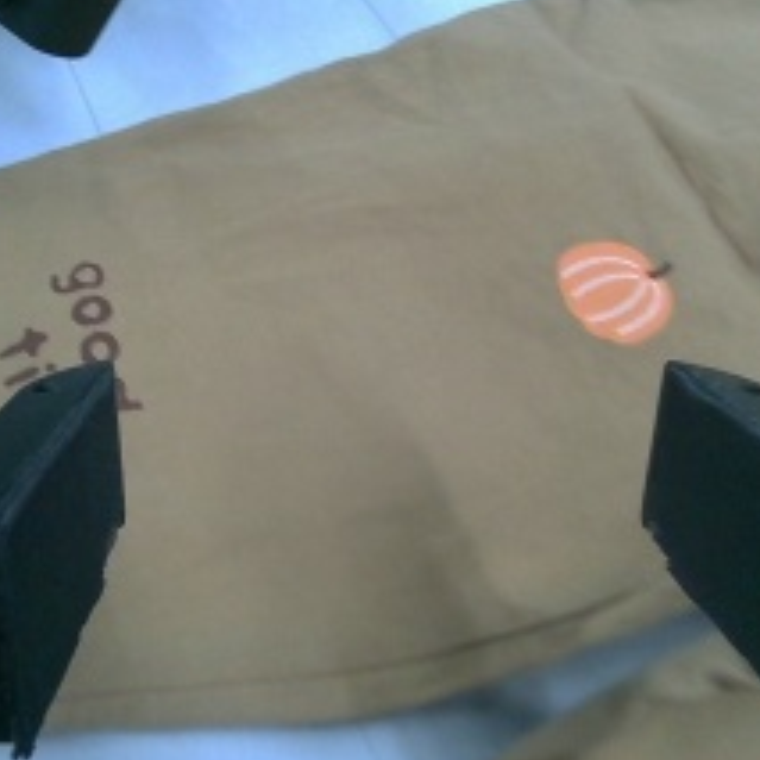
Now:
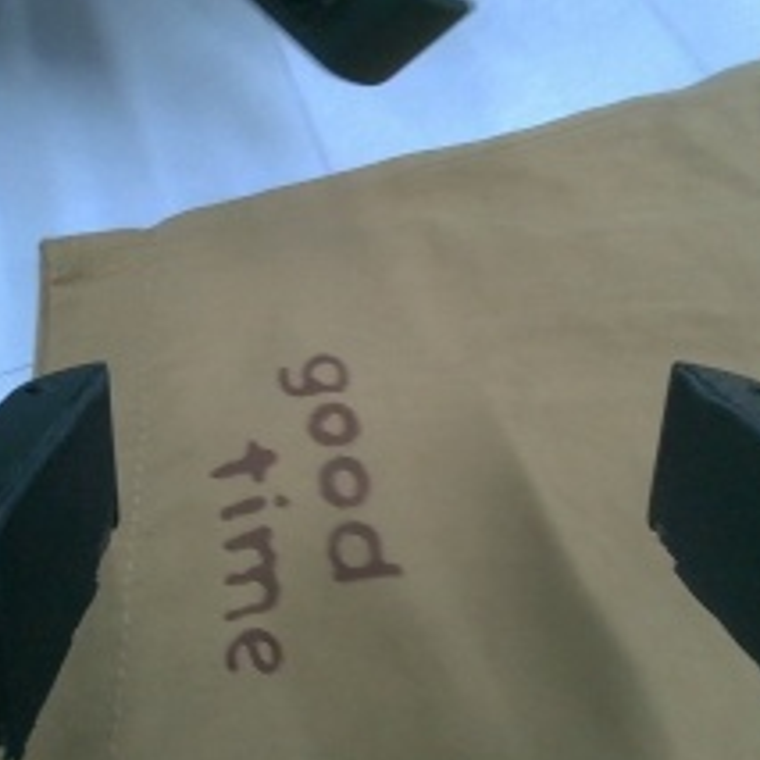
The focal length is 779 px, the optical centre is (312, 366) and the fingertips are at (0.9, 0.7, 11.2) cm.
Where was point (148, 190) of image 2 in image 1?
out of view
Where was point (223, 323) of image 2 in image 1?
[8, 249]
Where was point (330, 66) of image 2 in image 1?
[33, 43]
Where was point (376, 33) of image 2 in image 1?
[64, 15]
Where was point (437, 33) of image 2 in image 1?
[109, 12]
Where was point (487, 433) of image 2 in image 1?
[213, 308]
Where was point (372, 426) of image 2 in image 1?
[122, 309]
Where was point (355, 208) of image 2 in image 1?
[117, 159]
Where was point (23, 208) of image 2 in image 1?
out of view
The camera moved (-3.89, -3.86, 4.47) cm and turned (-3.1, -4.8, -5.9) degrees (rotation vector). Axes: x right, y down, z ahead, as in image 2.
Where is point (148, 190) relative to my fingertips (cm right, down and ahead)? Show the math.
In image 1: out of view, so can't triangulate
Estimated depth ≈ 17.6 cm
Right of the camera = (x − centre x) × depth / focal length = (148 − 312) × 17.6 / 779 = -3.7 cm
Down from the camera = (y − centre y) × depth / focal length = (190 − 366) × 17.6 / 779 = -4.0 cm
Offset = (right, down, depth) − fingertips = (-3.7, -4.0, 17.6) − (0.9, 0.7, 11.2) = (-4.6, -4.7, 6.4) cm
If I closed now, would that point be between the fingertips? no
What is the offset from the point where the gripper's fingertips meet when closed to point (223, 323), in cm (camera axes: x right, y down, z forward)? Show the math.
In image 1: (8, 249)
Lens distortion: small
Corrected for the turn = (8, 249) rotated by (3.1, 4.8, 5.9) degrees = (94, 183)
Shift in y = 183 − 323 = -140 px
Pixels from centre = 183 − 366 = -183 px
Depth = (focal length × move down − pixels from centre × move ahead) / shift = (779 × (-3.86) − (-183) × 4.47) / (-140) = (-3006.94 − (-818.01)) / (-140) = -2188.93 / (-140) = 15.6 cm
Right of the camera = (x − centre x) × depth / focal length = (223 − 312) × 15.6 / 779 = -1.8 cm
Down from the camera = (y − centre y) × depth / focal length = (323 − 366) × 15.6 / 779 = -0.9 cm
Offset = (right, down, depth) − fingertips = (-1.8, -0.9, 15.6) − (0.9, 0.7, 11.2) = (-2.7, -1.6, 4.4) cm
If I closed now, would that point be between the fingertips? no
